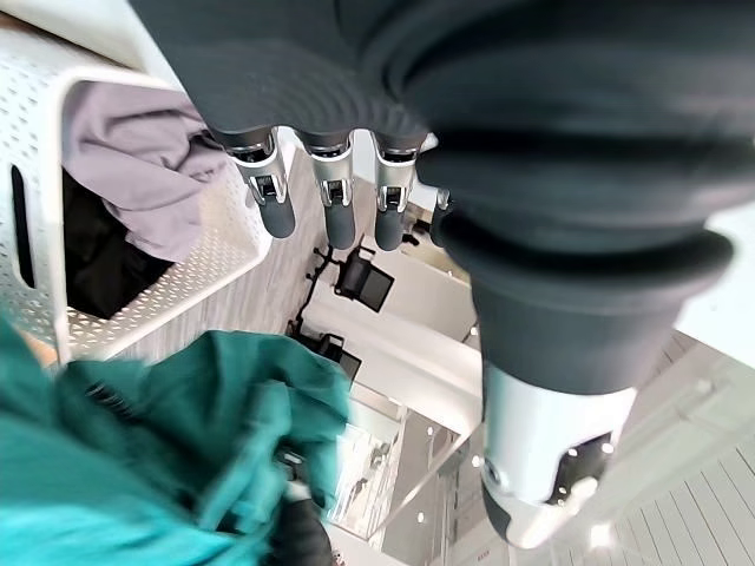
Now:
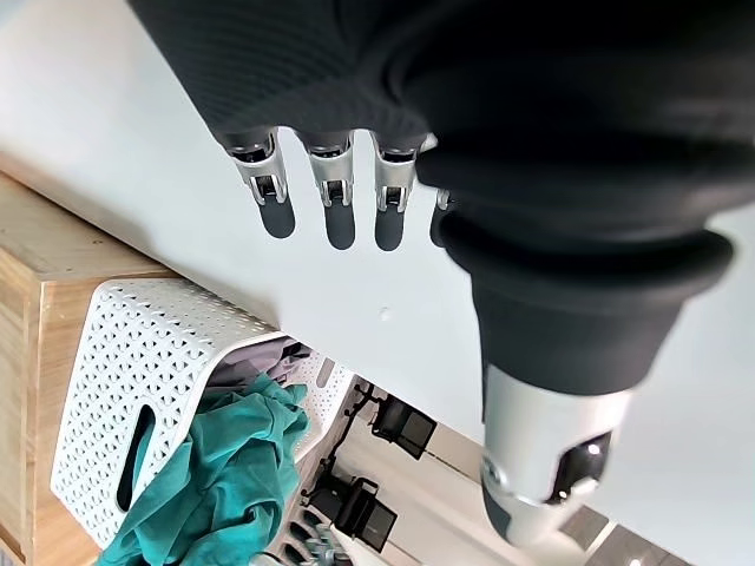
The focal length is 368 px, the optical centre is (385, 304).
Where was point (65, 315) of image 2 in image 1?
out of view
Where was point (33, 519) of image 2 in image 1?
out of view
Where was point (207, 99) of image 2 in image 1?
on the gripper
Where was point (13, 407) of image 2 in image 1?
out of view
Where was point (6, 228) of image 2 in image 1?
out of view
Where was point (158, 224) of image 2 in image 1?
out of view
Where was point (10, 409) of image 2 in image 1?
out of view
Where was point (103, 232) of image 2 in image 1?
out of view
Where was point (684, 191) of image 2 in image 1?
on the gripper
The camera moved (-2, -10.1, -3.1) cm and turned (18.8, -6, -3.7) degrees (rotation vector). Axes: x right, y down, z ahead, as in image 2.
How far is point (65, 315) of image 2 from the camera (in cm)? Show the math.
Same point in image 1: out of view, so can't triangulate
Depth by eye ≈ 32.3 cm
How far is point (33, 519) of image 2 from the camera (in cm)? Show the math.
Same point in image 1: out of view, so can't triangulate
Depth by eye ≈ 39.5 cm
